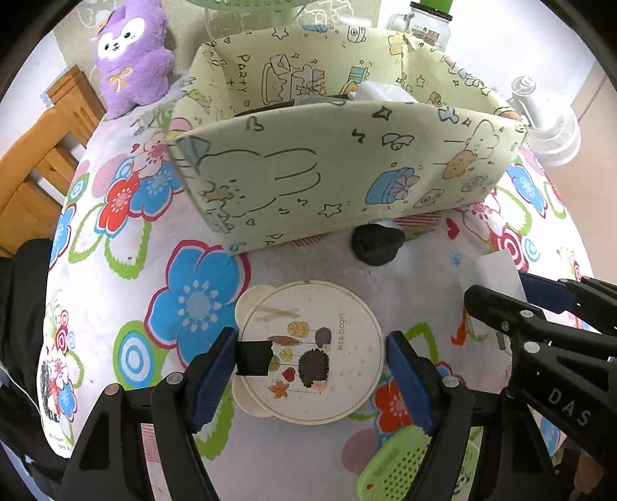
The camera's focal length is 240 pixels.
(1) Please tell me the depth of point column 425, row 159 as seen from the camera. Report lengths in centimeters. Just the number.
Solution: 9.4
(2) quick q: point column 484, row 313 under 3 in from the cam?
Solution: No.
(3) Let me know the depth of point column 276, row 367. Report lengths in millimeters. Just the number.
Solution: 105
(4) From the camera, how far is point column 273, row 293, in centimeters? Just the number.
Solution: 11.7
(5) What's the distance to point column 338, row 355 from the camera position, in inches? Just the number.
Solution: 4.2
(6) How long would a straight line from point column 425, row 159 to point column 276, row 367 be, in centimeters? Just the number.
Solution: 12.1
